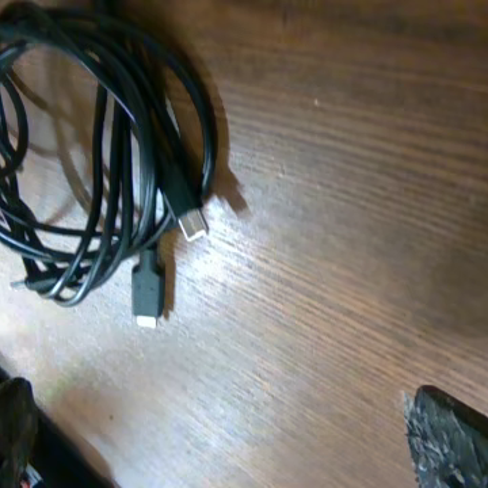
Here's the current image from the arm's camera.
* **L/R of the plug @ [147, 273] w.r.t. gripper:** left
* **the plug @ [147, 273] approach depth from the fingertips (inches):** 3.2
